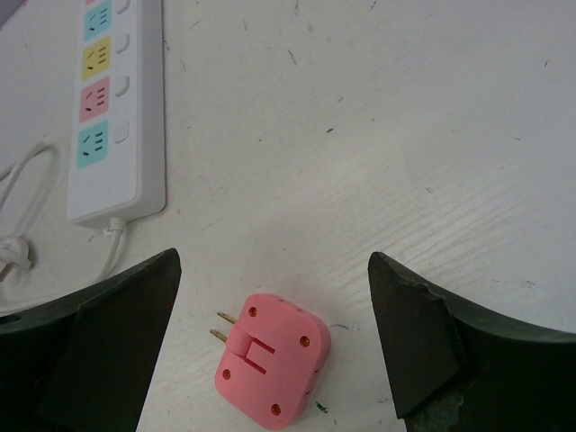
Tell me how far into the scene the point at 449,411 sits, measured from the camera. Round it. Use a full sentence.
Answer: Judging by eye, the point at 449,411 is 0.08m from the camera.
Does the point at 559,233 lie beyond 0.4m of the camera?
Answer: No
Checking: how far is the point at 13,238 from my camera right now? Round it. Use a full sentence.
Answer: The camera sees the point at 13,238 at a depth of 0.33m.
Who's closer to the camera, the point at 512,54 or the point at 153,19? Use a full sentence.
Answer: In the depth comparison of the point at 512,54 and the point at 153,19, the closer one is the point at 512,54.
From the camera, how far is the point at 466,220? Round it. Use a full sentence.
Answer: The point at 466,220 appears at a camera distance of 0.18m.
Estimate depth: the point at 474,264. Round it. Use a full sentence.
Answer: The point at 474,264 appears at a camera distance of 0.18m.
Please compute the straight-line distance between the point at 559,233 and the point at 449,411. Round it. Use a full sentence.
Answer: From the point at 559,233 to the point at 449,411 it is 0.13m.
